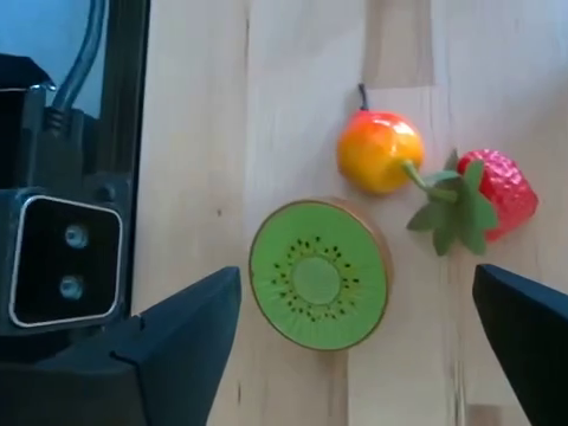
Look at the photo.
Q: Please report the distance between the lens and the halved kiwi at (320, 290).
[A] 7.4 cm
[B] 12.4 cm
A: [B] 12.4 cm
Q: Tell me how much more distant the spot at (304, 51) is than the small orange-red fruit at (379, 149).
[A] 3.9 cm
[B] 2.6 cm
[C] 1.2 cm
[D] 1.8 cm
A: [A] 3.9 cm
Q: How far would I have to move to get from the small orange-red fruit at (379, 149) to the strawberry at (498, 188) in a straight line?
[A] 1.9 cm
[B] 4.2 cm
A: [B] 4.2 cm
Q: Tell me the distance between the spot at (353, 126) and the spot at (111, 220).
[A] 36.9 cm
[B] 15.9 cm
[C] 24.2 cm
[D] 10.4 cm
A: [D] 10.4 cm
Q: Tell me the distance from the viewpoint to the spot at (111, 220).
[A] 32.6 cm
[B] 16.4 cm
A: [B] 16.4 cm
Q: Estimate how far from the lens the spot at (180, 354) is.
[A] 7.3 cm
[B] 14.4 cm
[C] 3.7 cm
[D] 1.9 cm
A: [A] 7.3 cm
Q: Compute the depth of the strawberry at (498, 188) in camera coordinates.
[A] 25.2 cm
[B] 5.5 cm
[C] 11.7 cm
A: [C] 11.7 cm
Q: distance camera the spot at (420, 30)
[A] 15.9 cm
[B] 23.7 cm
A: [A] 15.9 cm
